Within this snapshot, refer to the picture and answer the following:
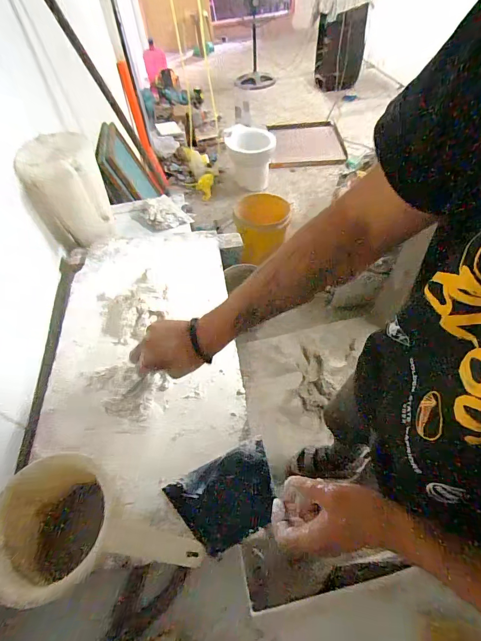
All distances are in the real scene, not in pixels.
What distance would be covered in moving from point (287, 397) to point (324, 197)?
1502 millimetres

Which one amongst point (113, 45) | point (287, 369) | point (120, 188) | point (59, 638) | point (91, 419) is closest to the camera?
point (59, 638)

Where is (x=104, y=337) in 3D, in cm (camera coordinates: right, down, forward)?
(-23.4, 3.0, 55.7)

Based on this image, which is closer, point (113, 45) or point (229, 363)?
point (229, 363)

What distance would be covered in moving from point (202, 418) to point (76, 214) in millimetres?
527

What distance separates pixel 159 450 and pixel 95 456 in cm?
8.4

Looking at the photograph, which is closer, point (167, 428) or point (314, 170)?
point (167, 428)

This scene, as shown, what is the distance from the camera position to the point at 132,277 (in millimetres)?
643

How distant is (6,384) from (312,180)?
7.051 feet

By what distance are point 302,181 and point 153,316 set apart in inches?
81.61

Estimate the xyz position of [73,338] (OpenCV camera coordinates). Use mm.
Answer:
(-285, 31, 553)

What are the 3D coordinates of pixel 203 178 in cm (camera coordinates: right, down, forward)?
(-27.4, -104.7, 238.7)

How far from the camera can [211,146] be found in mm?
2562

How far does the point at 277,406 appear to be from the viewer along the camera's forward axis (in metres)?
1.330

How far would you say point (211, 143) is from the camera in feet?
8.518

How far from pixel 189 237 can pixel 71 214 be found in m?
0.253

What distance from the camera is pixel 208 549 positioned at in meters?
0.369

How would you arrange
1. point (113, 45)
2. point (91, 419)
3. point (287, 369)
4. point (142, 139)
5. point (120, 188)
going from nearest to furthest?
point (91, 419) < point (120, 188) < point (287, 369) < point (113, 45) < point (142, 139)

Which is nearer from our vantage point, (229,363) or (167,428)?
(167,428)

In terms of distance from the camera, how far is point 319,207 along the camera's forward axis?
7.120ft

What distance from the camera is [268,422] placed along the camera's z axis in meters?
1.304

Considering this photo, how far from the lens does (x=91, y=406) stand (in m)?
0.480

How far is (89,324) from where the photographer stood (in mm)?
576
